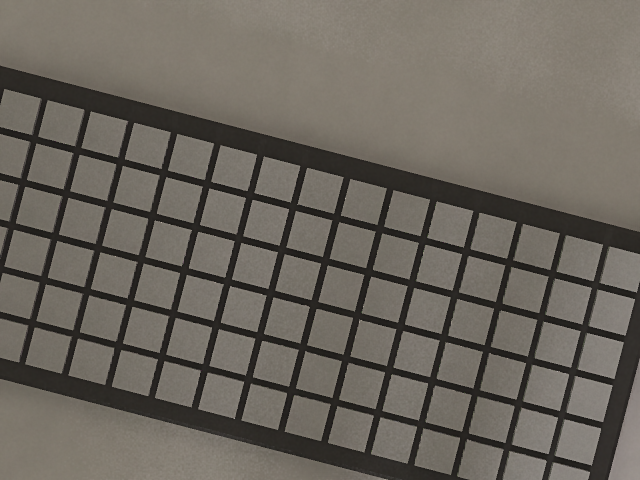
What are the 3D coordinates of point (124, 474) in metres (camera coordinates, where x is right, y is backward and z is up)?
(-0.086, -0.598, -0.103)

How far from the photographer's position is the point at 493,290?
581 millimetres

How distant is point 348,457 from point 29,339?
145mm

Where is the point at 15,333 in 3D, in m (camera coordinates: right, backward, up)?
(-0.129, -0.581, -0.040)

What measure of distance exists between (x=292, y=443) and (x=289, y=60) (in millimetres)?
166

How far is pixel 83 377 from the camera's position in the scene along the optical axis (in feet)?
1.907

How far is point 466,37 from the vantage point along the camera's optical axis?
0.598 meters

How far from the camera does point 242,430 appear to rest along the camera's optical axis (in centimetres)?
58.4

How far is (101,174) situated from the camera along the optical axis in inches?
22.89

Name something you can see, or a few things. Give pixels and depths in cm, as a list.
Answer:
- keyboard (306,295): 58.1 cm

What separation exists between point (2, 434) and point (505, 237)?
235mm

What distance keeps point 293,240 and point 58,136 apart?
109 millimetres

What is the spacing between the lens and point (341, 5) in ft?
1.963

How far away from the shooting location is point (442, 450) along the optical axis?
1.907 feet

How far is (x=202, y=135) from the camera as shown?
584 mm
